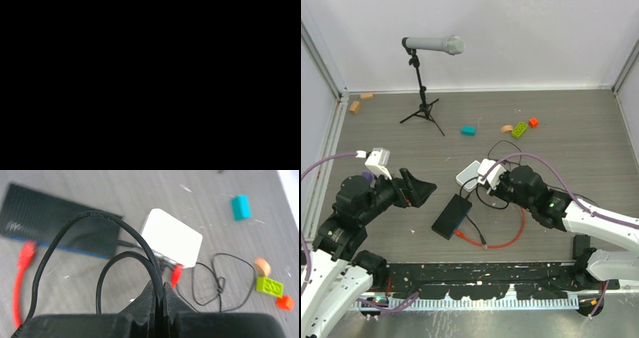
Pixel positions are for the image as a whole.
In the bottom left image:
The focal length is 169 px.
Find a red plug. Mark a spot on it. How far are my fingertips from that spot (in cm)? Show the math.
Where the fingertips would meet: at (159, 286), depth ≈ 14.9 cm
Red plug: at (27, 253), depth ≈ 21.0 cm
Forward = object depth - fingertip depth = 21.0 - 14.9 = 6.1 cm
Right of the fingertips ≈ -16.8 cm
Down from the fingertips ≈ -3.3 cm
Straight-line distance = √(forward² + right² + down²) = √(6.1² + (-16.8)² + (-3.3)²) = 18.2 cm
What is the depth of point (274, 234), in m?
0.44
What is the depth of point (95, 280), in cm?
25.4
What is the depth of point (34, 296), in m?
0.21
